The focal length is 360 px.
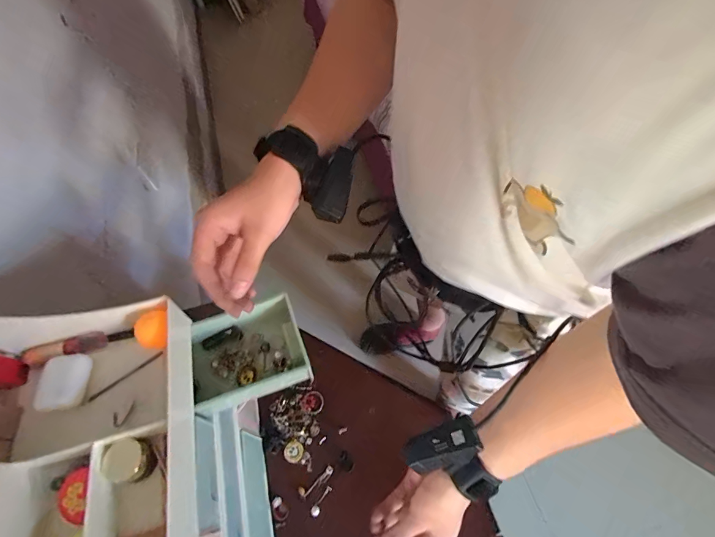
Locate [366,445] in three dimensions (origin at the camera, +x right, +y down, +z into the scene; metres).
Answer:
(0.015, 0.277, 0.558)

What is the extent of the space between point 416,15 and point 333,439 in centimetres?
55.6

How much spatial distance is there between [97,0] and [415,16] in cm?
106.1

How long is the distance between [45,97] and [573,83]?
0.909 meters

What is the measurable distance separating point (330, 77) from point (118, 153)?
676mm

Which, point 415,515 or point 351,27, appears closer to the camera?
point 351,27

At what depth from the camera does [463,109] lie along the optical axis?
24.6 centimetres

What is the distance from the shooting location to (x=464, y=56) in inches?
8.57

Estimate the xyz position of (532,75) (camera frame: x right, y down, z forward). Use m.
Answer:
(0.091, -0.100, 0.185)

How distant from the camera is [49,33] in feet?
2.323

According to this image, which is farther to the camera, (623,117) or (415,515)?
(415,515)

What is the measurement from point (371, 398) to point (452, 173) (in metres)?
0.420

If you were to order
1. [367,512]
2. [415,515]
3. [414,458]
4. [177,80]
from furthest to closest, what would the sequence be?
[177,80], [367,512], [415,515], [414,458]

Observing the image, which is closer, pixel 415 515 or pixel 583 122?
pixel 583 122

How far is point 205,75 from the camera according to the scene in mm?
2223

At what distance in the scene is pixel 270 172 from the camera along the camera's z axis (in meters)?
0.317

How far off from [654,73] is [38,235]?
663mm

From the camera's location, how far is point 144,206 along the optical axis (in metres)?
0.899

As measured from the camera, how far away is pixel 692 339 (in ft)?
0.681

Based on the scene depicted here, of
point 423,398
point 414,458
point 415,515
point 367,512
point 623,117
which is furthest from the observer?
point 423,398

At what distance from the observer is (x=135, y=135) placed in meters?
0.897

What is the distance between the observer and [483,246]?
0.342 metres

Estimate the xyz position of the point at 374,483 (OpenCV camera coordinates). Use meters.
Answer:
(0.025, 0.319, 0.528)
